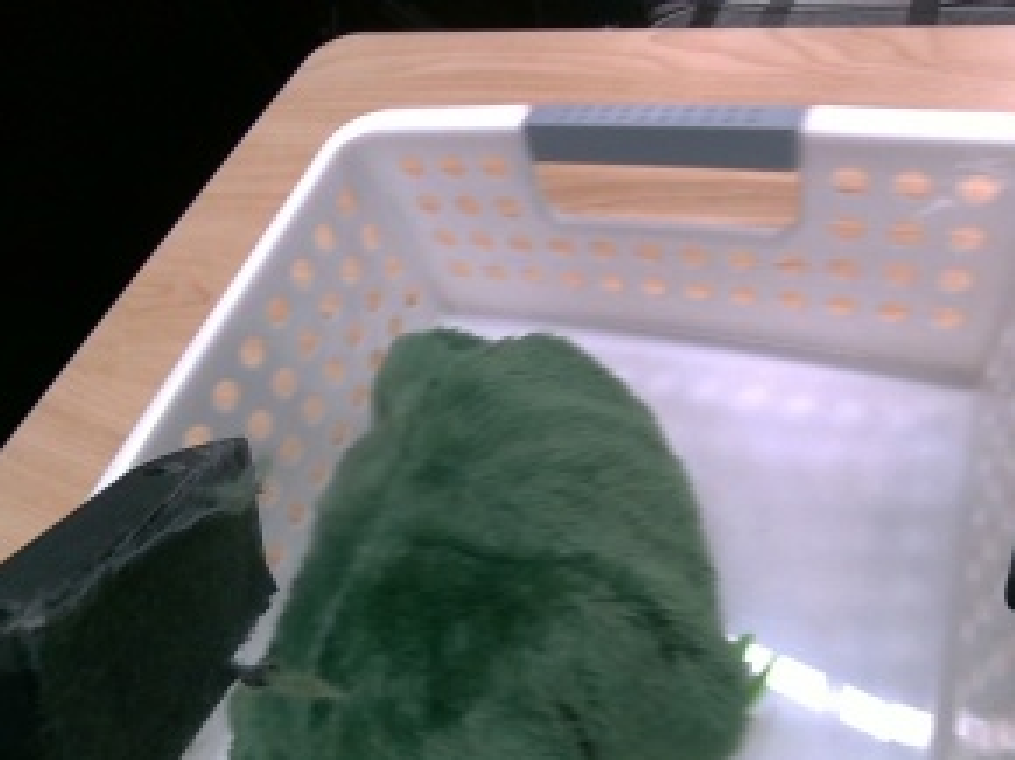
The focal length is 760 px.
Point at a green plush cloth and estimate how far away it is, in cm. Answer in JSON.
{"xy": [505, 660], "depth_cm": 15.2}
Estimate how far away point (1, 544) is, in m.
0.300
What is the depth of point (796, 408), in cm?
23.8
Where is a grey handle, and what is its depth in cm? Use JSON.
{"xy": [642, 134], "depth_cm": 20.6}
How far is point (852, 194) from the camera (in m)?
0.196
